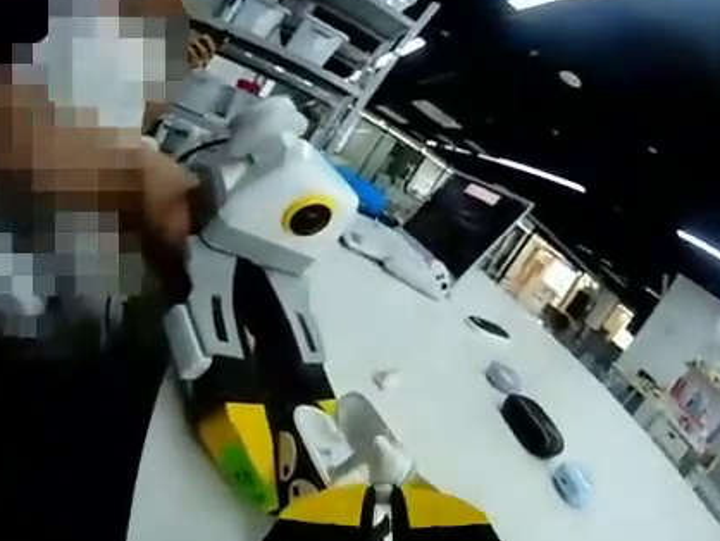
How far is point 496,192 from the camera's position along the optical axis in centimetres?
78.2

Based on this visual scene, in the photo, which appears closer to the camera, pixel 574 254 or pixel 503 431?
pixel 503 431

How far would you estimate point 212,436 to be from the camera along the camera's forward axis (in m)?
0.138

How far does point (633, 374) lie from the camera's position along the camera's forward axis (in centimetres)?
354.5

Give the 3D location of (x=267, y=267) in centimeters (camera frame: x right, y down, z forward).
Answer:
(-5.5, -0.2, 21.2)

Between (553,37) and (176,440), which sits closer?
(176,440)

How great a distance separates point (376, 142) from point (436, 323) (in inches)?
241.84

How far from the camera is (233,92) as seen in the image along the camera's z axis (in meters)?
1.926

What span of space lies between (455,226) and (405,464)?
0.747 meters

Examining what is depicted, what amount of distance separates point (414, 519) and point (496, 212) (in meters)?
0.740

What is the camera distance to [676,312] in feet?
11.371

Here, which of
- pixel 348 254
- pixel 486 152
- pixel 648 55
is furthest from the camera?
pixel 486 152

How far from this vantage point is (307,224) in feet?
0.620

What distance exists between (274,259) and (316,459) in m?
0.116

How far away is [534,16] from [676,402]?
3663mm

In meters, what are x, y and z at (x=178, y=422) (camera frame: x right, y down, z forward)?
(-0.091, 0.072, 0.152)

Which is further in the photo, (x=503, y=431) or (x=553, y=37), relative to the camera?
(x=553, y=37)

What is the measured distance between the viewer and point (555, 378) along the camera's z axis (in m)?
0.652

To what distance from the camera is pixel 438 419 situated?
285 mm

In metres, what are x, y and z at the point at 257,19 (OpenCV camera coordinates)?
(-0.633, -1.511, 1.738)

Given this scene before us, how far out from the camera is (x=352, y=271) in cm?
52.9

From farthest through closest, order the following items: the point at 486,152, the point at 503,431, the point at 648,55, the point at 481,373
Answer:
1. the point at 486,152
2. the point at 648,55
3. the point at 481,373
4. the point at 503,431

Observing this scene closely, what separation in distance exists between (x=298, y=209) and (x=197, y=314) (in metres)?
0.071
